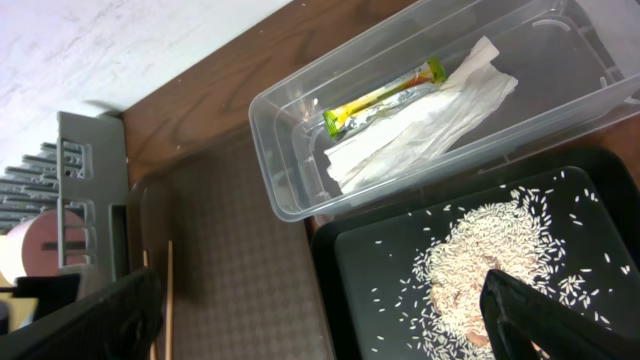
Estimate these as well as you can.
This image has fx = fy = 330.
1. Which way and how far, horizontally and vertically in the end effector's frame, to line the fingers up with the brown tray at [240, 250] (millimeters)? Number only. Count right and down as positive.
-101, +187
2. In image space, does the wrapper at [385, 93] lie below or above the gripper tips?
above
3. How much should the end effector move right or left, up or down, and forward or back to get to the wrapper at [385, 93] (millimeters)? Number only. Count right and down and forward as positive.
+70, -11, +277
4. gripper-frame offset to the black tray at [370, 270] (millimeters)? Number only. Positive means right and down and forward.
+56, +163, +204
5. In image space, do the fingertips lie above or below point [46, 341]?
above
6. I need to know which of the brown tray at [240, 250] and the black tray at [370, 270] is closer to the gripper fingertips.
black tray
